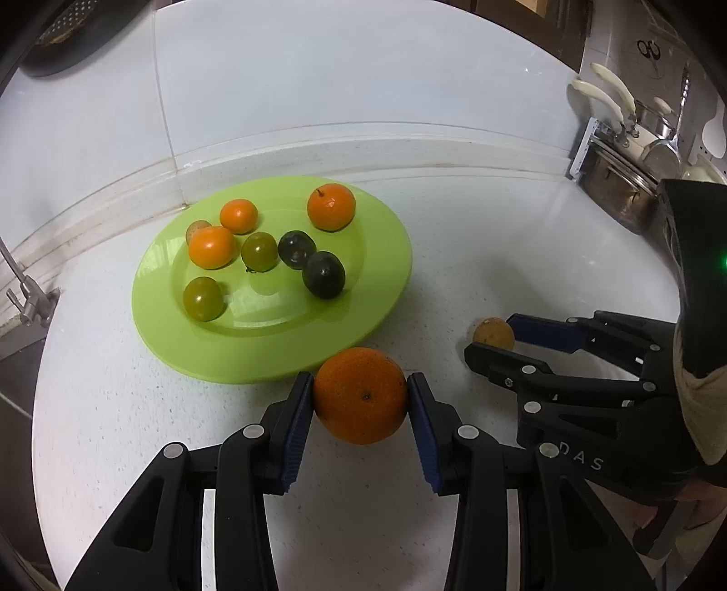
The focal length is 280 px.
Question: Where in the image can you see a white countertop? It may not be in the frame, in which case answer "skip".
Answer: (477, 237)

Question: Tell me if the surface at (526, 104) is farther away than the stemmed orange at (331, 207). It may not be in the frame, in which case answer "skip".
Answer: yes

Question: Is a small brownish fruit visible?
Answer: yes

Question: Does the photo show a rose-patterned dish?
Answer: no

